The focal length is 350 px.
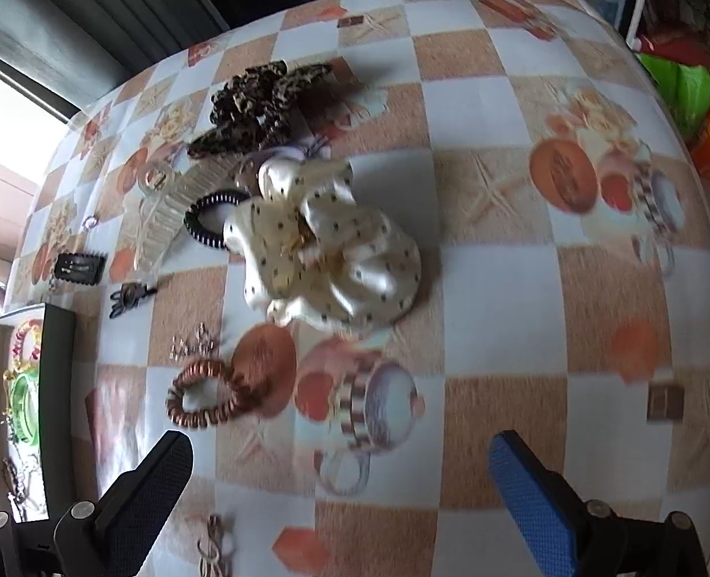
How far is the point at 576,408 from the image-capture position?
0.449ft

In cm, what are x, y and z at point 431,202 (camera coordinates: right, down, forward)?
(4.2, -4.8, 18.8)

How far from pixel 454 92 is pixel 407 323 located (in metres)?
0.162

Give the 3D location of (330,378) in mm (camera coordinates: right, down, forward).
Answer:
(-12, 45, 174)

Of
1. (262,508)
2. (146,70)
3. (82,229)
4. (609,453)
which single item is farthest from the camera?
(146,70)

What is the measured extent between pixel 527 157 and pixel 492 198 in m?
0.038

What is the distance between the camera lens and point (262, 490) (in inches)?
6.47

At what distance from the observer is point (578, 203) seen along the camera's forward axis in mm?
163

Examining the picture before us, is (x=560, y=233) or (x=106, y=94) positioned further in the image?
(x=106, y=94)

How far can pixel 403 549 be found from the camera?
0.455 ft

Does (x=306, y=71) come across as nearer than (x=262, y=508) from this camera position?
No

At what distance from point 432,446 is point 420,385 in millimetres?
30

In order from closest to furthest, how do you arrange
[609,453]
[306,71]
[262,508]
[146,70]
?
1. [609,453]
2. [262,508]
3. [306,71]
4. [146,70]

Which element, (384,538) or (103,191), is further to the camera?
(103,191)

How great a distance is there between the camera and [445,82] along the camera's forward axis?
21.1cm

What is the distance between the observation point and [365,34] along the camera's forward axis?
0.252 m

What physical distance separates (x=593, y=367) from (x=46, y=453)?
0.385 meters

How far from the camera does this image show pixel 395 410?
0.530 feet

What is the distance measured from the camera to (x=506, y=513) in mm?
132

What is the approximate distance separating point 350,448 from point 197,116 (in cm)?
29.7

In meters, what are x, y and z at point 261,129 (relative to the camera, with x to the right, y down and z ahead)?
(-0.058, -0.104, 0.206)

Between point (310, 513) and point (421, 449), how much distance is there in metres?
0.069

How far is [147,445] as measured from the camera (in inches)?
7.47
